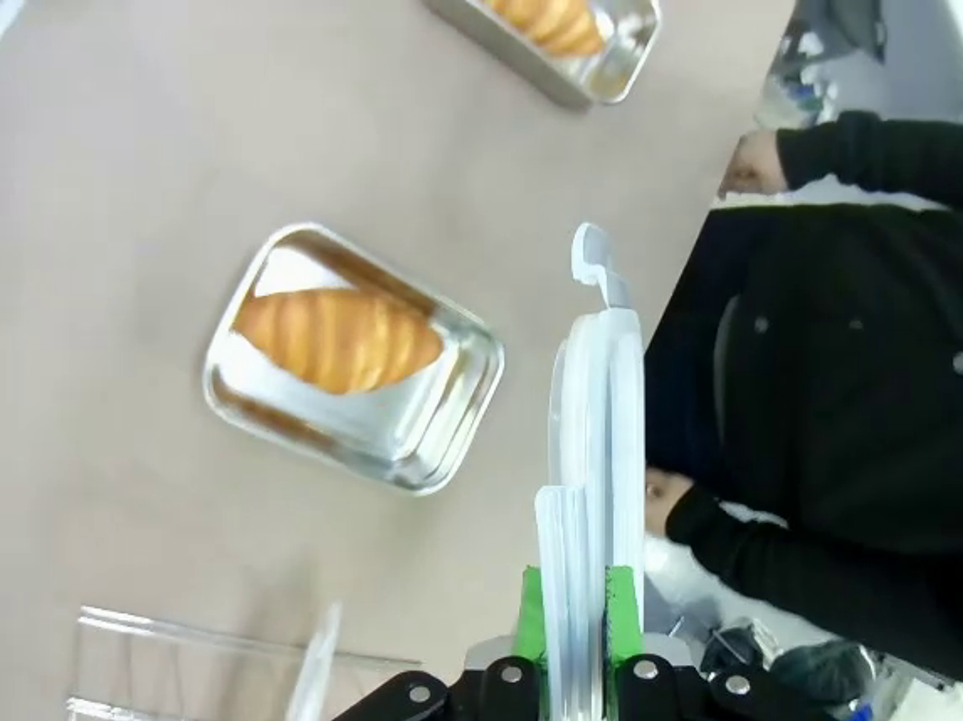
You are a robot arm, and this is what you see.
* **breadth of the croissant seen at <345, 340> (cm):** 6.8
